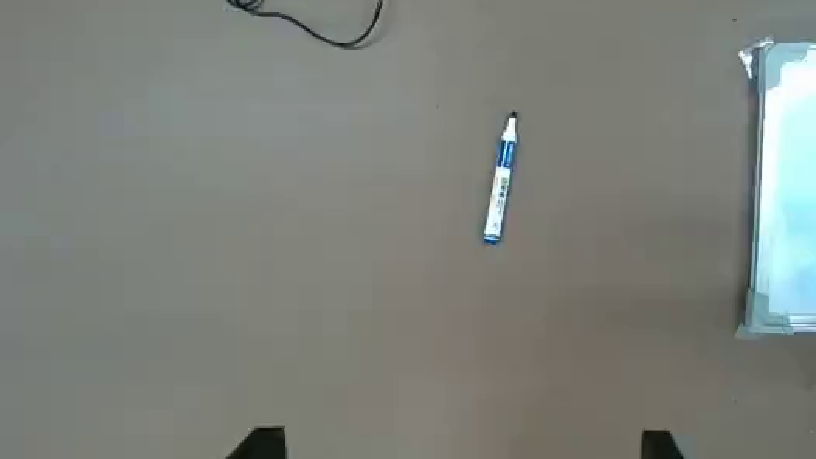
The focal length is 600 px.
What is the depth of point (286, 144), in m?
0.625
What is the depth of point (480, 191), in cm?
62.8
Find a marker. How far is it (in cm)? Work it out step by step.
Location: (500, 177)
Opposite edges: (491, 244), (513, 114)
Span in the image = √((513 − 491)² + (244 − 114)²) = 132 px
Real span ≈ 13.4 cm
Depth = focal length × real span ÷ span in the image = 600 × 13.4 ÷ 132 = 60.9 cm
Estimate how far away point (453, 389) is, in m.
0.661
